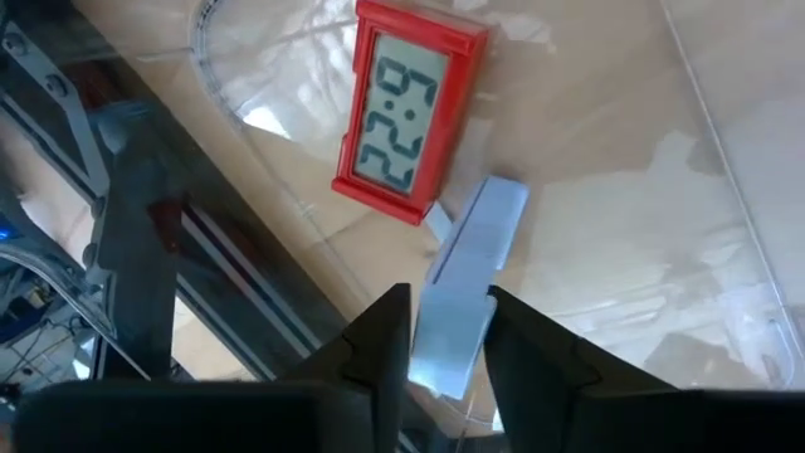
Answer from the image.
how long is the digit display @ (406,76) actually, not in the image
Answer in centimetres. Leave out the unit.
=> 4.6
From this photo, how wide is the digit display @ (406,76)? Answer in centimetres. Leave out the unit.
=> 2.1
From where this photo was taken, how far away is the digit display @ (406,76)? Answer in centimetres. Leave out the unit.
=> 11.9
